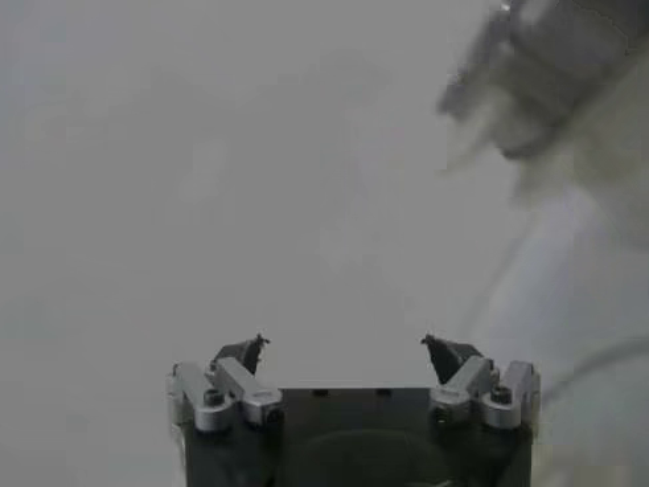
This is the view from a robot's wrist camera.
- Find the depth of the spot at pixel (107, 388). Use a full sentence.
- The picture puts the spot at pixel (107, 388) at a depth of 69.7 cm.
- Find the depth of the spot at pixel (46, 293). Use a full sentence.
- The picture puts the spot at pixel (46, 293) at a depth of 68.5 cm.
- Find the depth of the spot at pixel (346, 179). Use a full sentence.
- The picture puts the spot at pixel (346, 179) at a depth of 67.1 cm.
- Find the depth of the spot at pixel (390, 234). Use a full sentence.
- The picture puts the spot at pixel (390, 234) at a depth of 67.8 cm.
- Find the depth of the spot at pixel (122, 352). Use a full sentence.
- The picture puts the spot at pixel (122, 352) at a depth of 69.4 cm.
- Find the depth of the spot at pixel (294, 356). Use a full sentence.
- The picture puts the spot at pixel (294, 356) at a depth of 69.7 cm.
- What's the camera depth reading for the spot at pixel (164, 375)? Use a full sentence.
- Looking through the camera, the spot at pixel (164, 375) is about 69.5 cm away.
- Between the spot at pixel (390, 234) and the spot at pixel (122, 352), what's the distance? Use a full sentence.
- The Euclidean distance from the spot at pixel (390, 234) to the spot at pixel (122, 352) measures 46.8 cm.
